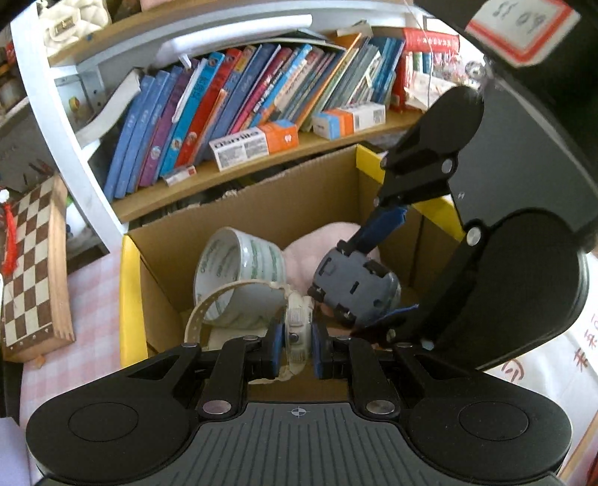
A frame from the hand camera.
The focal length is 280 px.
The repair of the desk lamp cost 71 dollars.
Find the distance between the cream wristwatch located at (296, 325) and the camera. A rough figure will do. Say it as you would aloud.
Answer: one hundred thirty-five millimetres
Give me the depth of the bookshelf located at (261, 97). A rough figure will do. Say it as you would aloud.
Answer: four hundred thirty millimetres
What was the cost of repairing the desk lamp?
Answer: 71 dollars.
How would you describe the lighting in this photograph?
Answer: Bright, with some overexposed areas.
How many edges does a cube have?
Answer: A cube has twelve edges.
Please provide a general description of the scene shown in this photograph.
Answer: A black gripper in the foreground holds a cream-coloured, band-like object over an open cardboard box, while a second dark robotic mechanism reaches in from the right. The box contains a white roll with green print and a soft, pale pink item. Shelves of books stand in the background, and a checkered board is visible on the left.
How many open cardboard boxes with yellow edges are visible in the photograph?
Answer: There is one such box.
